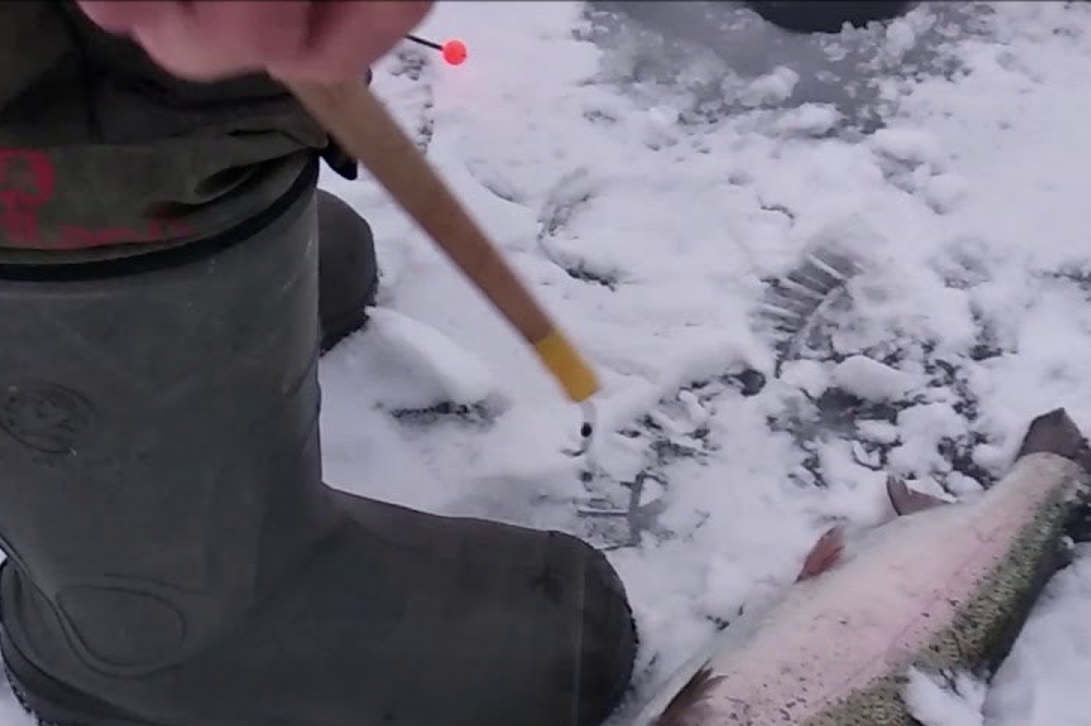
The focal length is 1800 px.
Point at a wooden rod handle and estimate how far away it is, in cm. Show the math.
Position in the image: (440, 218)
Edges: (317, 83), (595, 390)
Apparent size = sqrt((595 - 317)**2 + (390 - 83)**2) = 414 px
Physical size ~ 16.6 cm
Distance = focal length * physical size / apparent size = 1800 * 16.6 / 414 = 72.2 cm
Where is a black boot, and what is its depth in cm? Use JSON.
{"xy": [231, 524], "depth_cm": 86.5}
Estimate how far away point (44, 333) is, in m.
0.75
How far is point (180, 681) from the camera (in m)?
0.93
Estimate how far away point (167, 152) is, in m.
0.70
